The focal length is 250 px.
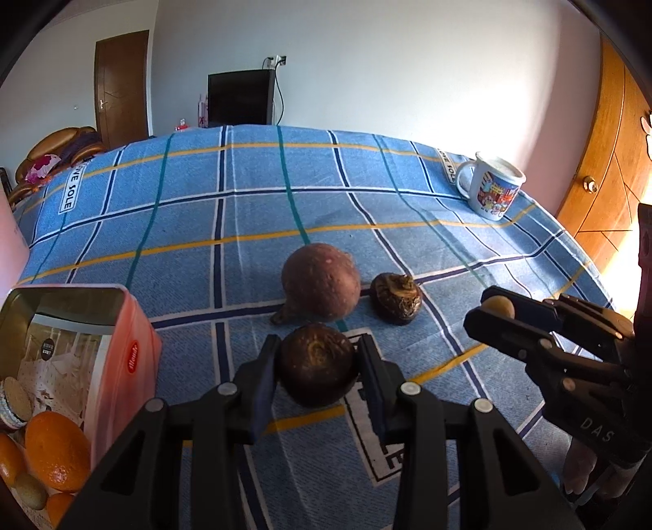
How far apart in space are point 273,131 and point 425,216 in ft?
0.769

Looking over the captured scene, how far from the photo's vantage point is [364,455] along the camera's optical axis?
0.104 metres

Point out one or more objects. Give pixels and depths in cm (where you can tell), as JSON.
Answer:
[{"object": "pink tin box", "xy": [102, 347]}, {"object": "dark brown round fruit", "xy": [316, 367], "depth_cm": 10.1}, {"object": "printed white mug", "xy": [491, 188], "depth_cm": 30.8}, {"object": "blue cloth", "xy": [245, 196], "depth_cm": 25.6}, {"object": "large reddish-brown round fruit", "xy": [322, 281], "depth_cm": 13.4}, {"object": "dark wrinkled fruit", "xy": [397, 298], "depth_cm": 16.0}]

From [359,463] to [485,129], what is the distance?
120.8 cm

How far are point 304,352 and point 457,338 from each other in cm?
12.8

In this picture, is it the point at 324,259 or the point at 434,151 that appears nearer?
the point at 324,259

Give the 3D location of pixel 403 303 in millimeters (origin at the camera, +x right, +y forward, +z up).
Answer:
(56, 159, -17)

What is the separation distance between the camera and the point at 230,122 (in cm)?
145.4

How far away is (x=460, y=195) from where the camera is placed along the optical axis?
14.81 inches

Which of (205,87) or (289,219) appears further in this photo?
(205,87)

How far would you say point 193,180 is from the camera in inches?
9.79

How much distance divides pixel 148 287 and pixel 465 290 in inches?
10.55

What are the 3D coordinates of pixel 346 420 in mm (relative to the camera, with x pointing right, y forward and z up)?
(15, 117, -75)

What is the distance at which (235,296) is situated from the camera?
165 mm

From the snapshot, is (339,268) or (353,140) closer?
(339,268)

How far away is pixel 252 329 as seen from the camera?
0.150 m

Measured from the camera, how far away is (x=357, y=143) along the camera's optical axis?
33.2 centimetres

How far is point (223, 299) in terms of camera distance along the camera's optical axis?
0.161 meters
